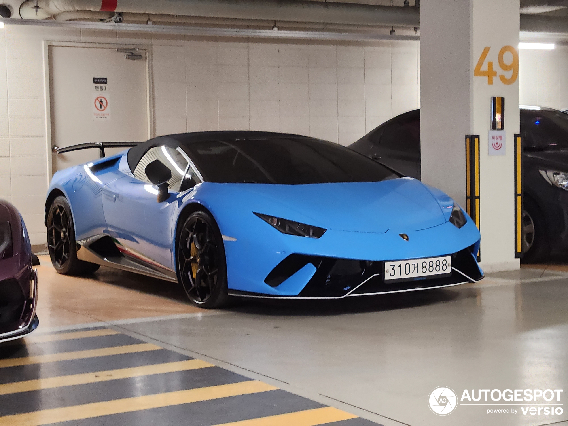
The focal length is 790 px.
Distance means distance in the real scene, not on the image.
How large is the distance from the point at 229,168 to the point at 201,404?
7.78 feet

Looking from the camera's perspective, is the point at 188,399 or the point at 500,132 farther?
the point at 500,132

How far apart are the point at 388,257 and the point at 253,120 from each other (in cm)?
623

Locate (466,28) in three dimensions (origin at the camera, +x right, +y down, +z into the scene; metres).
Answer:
(1.41, -1.43, 6.09)

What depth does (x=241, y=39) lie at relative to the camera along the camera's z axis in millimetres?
10258

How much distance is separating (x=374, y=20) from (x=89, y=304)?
6.32 metres

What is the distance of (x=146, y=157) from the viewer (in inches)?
217

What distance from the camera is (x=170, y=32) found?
9.30 meters

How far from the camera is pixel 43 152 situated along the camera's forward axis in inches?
362

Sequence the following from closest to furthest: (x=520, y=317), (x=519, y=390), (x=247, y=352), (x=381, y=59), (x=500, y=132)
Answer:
(x=519, y=390), (x=247, y=352), (x=520, y=317), (x=500, y=132), (x=381, y=59)

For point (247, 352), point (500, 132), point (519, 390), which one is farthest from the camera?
point (500, 132)

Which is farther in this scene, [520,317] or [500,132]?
[500,132]

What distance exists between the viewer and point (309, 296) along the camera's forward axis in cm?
429

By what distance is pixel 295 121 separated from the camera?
34.6 feet

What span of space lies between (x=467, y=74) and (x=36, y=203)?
5361mm

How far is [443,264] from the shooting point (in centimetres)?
453

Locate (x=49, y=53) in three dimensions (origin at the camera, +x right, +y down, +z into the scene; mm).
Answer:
(-2742, -1867, 9227)

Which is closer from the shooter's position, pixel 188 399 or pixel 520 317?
pixel 188 399

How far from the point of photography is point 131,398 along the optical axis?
9.62ft

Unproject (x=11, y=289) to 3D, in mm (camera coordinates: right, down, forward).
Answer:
(-1163, 327, 3369)

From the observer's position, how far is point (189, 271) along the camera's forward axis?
190 inches

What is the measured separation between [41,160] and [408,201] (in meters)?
5.71

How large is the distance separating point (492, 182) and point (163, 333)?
320 cm
